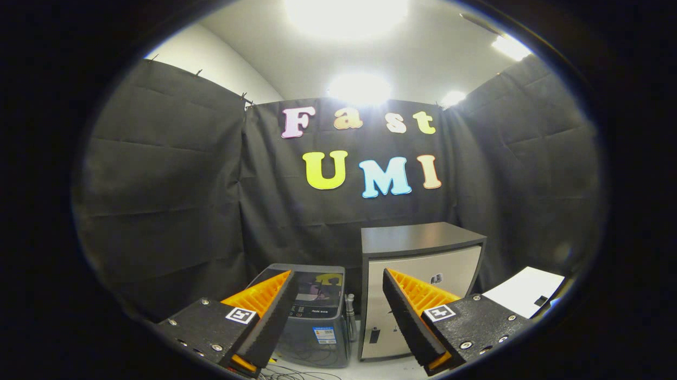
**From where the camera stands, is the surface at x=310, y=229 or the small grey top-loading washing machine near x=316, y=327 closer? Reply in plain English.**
Of the surface at x=310, y=229 and the small grey top-loading washing machine near x=316, y=327, the one in front from the camera's view is the small grey top-loading washing machine near x=316, y=327.

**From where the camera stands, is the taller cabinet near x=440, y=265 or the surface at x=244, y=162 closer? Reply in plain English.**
Of the taller cabinet near x=440, y=265 and the surface at x=244, y=162, the one in front from the camera's view is the taller cabinet near x=440, y=265.

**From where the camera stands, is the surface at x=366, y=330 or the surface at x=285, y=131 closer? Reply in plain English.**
Of the surface at x=366, y=330 and the surface at x=285, y=131, the one in front from the camera's view is the surface at x=366, y=330.

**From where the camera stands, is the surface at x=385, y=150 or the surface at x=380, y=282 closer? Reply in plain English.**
Of the surface at x=385, y=150 and the surface at x=380, y=282, the one in front from the camera's view is the surface at x=380, y=282.

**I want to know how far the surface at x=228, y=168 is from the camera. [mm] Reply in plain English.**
From the lens, the surface at x=228, y=168 is about 1009mm away.

